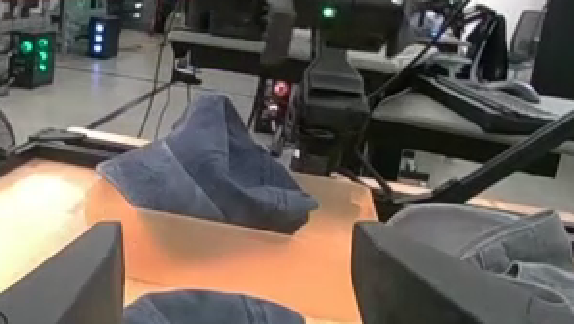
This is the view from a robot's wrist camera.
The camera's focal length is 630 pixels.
Tell me if point (x=347, y=97) is beyond 12 inches from the camera. Answer yes or no. Answer: yes
Quick one: depth of point (x=264, y=296)? Answer in inches. Answer: 20.5
How far is point (x=81, y=272) from me, looking through this camera? Answer in inches. Answer: 3.2
Along the viewing direction, how far away is point (x=307, y=276)? Answer in inches. Answer: 20.4
